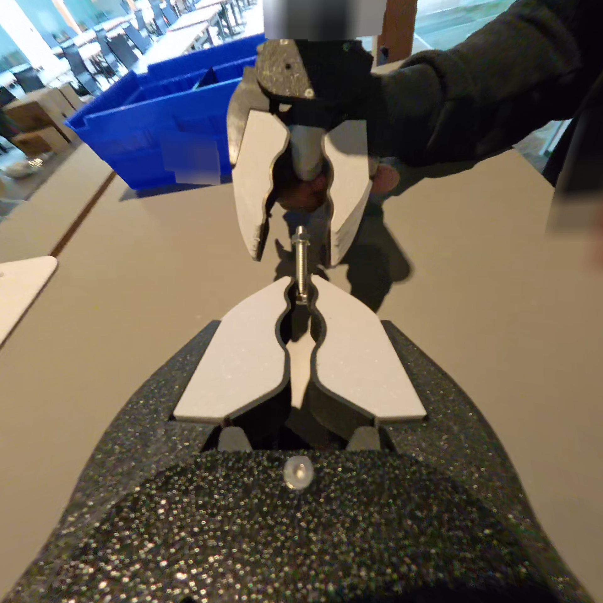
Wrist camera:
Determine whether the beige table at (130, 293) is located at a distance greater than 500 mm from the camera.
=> no
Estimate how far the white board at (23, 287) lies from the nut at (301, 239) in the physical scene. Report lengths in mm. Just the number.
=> 385
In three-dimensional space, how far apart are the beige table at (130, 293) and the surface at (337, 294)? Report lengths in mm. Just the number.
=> 257
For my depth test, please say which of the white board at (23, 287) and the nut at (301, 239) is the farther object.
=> white board
